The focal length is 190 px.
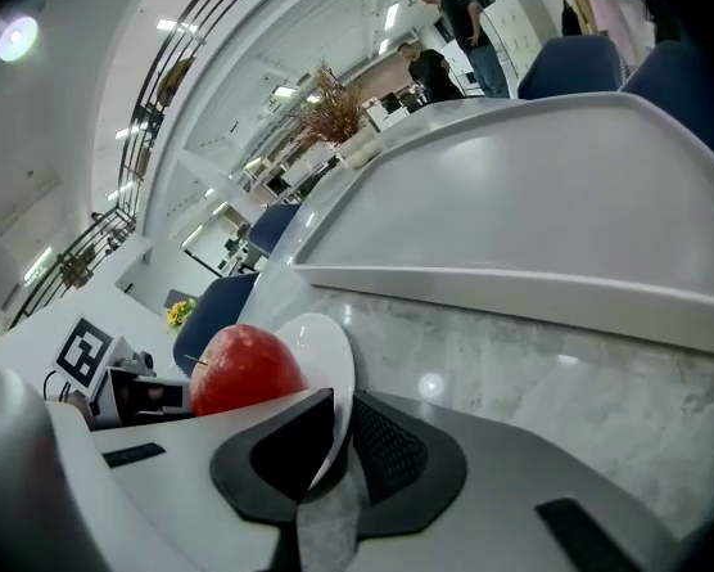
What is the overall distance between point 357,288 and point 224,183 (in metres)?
3.198

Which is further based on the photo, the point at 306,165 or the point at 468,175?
the point at 306,165

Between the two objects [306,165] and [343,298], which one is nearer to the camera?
[343,298]

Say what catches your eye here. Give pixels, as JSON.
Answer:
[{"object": "apple", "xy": [247, 368]}]

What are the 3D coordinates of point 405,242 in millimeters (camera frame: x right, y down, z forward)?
(40, -36, 157)

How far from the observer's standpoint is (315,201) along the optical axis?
60.7 centimetres

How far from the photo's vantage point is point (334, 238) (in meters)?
0.247

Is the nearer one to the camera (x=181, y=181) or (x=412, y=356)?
(x=412, y=356)

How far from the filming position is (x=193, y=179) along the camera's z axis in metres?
3.146

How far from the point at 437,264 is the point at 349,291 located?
0.085 m

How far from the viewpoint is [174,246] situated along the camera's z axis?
13.803 ft

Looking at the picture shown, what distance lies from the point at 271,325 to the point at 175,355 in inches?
12.86

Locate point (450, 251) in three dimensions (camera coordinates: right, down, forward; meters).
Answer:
(0.062, -0.023, 0.123)

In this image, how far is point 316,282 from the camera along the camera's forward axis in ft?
0.681

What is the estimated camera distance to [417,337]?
11.1 centimetres

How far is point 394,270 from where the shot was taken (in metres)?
0.107

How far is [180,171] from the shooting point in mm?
2335

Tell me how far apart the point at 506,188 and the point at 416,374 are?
14.7 centimetres
